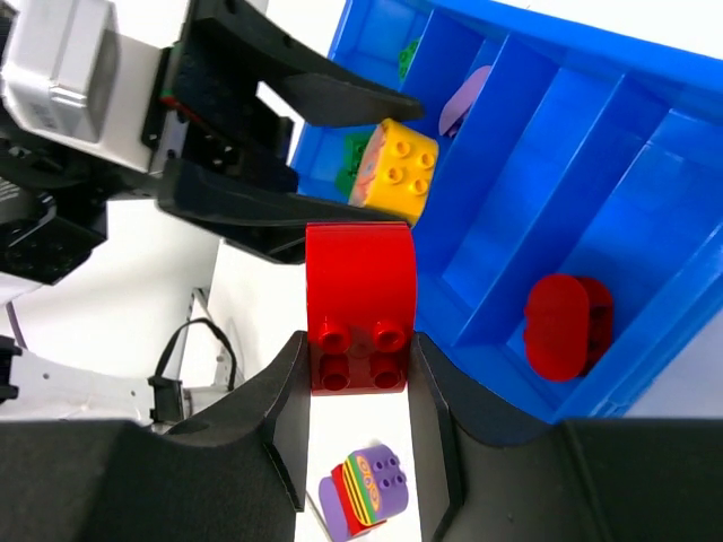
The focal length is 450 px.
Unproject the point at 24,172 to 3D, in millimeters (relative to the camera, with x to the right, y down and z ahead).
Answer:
(-192, -58, 244)

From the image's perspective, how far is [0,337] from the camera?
1.488ft

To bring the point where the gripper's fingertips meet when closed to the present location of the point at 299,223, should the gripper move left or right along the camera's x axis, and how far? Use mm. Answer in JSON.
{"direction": "left", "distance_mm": 32}

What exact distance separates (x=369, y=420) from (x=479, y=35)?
36.2 centimetres

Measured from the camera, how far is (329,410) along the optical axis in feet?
0.271

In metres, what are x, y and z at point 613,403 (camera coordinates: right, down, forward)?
(0.107, 0.056, 0.194)

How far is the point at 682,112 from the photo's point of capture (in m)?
0.236

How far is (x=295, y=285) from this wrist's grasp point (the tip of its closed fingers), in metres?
0.457

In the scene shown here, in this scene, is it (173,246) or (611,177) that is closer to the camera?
(611,177)

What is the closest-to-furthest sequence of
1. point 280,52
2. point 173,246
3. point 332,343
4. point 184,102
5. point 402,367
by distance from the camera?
1. point 402,367
2. point 332,343
3. point 184,102
4. point 280,52
5. point 173,246

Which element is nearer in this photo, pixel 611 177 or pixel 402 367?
pixel 402 367

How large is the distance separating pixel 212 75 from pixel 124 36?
0.039 meters

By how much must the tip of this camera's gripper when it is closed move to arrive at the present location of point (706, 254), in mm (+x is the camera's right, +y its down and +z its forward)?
(129, -30, 15)

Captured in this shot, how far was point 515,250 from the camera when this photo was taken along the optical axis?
0.257m

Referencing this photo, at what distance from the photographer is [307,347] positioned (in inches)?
5.16

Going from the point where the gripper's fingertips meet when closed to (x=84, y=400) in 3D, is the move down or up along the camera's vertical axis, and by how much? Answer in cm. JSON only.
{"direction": "down", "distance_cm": 12.4}

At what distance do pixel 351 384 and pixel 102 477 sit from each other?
108 millimetres

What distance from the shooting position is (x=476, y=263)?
34.9 cm

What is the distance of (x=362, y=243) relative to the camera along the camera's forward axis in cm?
13.1

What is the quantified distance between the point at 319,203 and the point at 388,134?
58 millimetres

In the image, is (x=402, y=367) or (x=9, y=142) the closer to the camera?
(x=402, y=367)

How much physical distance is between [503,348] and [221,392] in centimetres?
53.4

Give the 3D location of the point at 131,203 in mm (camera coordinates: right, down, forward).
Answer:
(-450, -137, 834)

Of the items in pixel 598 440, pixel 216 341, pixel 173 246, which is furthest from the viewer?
pixel 173 246

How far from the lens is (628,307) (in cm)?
25.8

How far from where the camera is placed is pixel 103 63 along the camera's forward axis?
163mm

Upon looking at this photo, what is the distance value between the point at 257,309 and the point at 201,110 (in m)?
0.511
